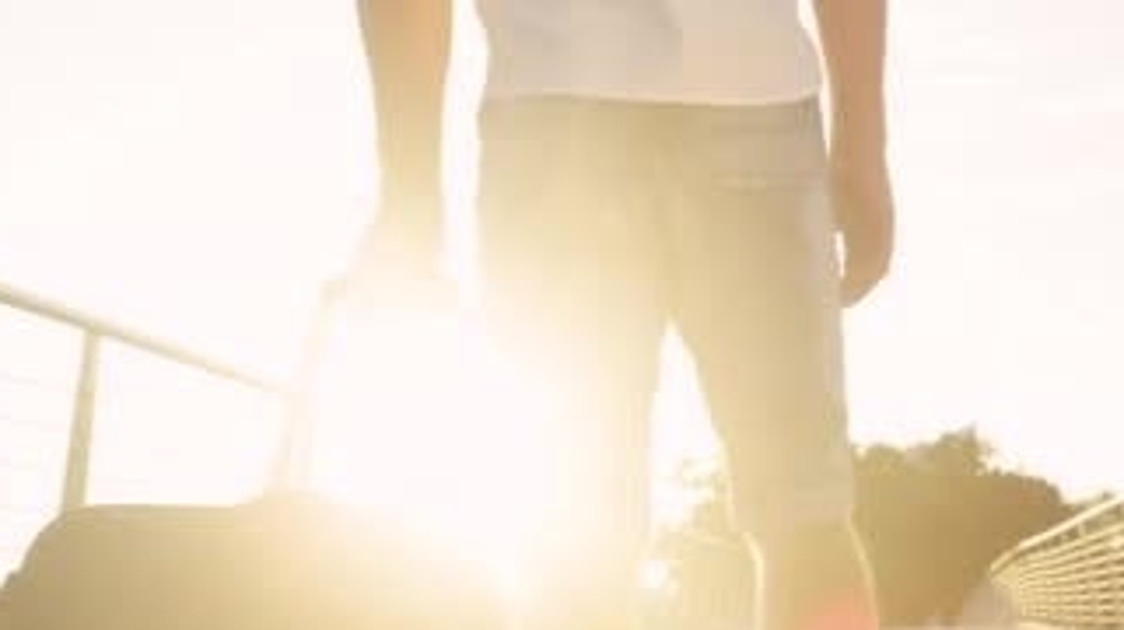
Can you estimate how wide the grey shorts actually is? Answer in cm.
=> Around 38 centimetres
